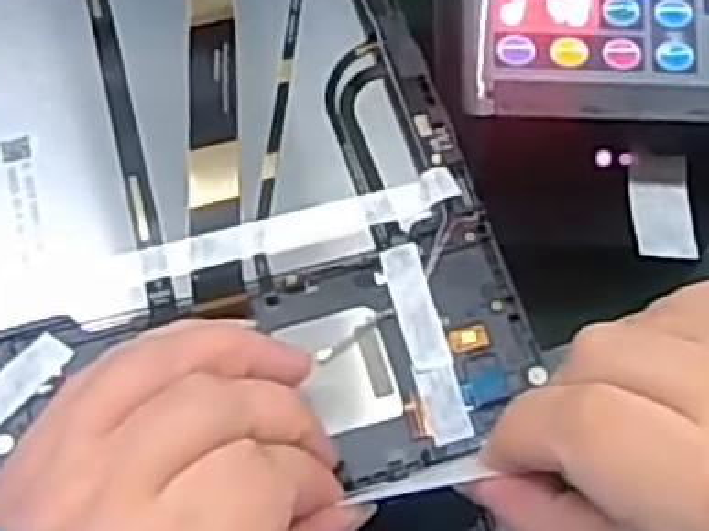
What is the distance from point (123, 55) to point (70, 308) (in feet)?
0.28

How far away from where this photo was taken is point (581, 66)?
0.34 meters

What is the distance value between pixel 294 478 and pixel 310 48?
0.15 metres

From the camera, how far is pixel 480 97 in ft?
1.12

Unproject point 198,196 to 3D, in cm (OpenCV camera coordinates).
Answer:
(-4.3, -1.9, 30.4)

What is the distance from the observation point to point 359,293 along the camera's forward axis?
290 millimetres

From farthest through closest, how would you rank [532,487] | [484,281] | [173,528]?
1. [484,281]
2. [532,487]
3. [173,528]

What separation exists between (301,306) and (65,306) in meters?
0.06

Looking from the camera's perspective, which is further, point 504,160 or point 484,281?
point 504,160

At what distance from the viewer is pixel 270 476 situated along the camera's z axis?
227mm

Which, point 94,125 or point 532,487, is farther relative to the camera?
point 94,125

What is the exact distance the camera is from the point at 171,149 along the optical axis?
312mm

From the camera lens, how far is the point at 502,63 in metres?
0.34

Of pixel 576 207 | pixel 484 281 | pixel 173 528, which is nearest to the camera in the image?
pixel 173 528

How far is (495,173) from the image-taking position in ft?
1.23

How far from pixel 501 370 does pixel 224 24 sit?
0.14 m

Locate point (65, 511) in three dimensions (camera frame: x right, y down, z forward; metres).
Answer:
(-0.054, 0.046, 0.213)

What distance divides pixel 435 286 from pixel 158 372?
0.272ft

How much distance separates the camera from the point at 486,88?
1.120ft

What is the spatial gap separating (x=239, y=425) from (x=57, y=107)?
0.13m

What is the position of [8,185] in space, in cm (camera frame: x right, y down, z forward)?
(-9.6, -2.2, 30.8)

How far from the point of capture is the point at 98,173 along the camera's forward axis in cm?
30.9

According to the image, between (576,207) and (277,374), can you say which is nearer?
(277,374)
